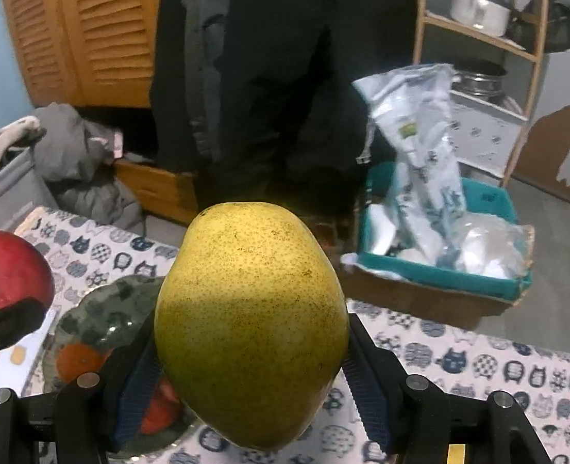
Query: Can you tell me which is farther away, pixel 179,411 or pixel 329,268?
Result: Looks like pixel 179,411.
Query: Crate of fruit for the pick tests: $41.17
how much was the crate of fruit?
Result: $41.17
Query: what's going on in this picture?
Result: A black gripper is at a mango above a table with an animal-print cloth, with a plate of reddish fruit on it and household clutter behind.
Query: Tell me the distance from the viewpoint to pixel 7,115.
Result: 0.795 metres or so.
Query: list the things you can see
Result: A yellow-green mango, a black gripper, a plate with reddish fruit, a patterned tablecloth, a teal bin with plastic bags, a shelf with pots and a wooden cabinet.
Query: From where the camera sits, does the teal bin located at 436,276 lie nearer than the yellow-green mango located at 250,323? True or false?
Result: False.
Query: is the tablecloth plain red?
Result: No, it's white with a grey and blue animal print.
